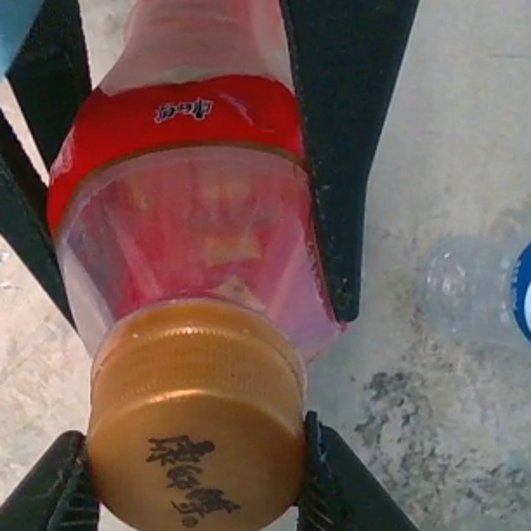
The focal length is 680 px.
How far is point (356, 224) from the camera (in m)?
0.12
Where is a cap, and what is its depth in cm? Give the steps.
Location: (196, 445)
Endpoints: (91, 420), (302, 420)
Apparent span = 302 - 91 = 211 px
Physical span ≈ 2.7 cm
Distance = focal length · physical span / apparent span = 680 · 2.7 / 211 = 8.7 cm
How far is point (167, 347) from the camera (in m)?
0.09
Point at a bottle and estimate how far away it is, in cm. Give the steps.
Location: (177, 176)
Endpoints: (64, 284), (313, 242)
Apparent span = √((313 - 64)² + (284 - 242)²) = 253 px
Physical span ≈ 4.5 cm
Distance = focal length · physical span / apparent span = 680 · 4.5 / 253 = 12.1 cm
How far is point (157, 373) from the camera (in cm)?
8.6
